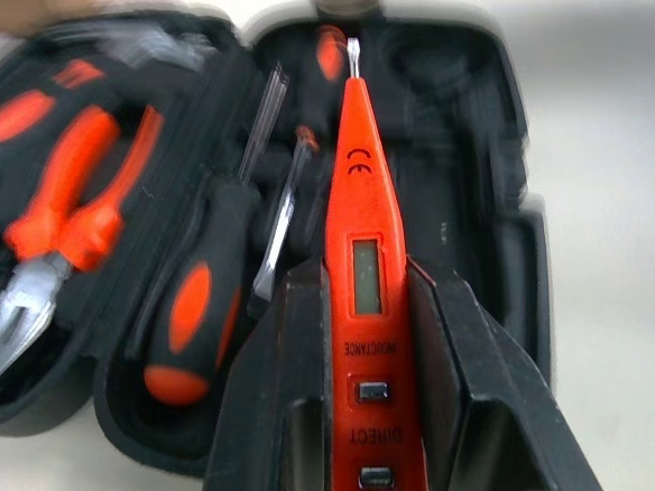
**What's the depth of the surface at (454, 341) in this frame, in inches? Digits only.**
2.6

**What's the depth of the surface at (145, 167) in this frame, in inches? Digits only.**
7.4

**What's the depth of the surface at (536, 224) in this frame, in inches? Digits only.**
6.6

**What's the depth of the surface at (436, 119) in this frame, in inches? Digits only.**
8.2

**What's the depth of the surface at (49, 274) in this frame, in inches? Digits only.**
6.5

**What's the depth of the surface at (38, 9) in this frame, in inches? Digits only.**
12.4

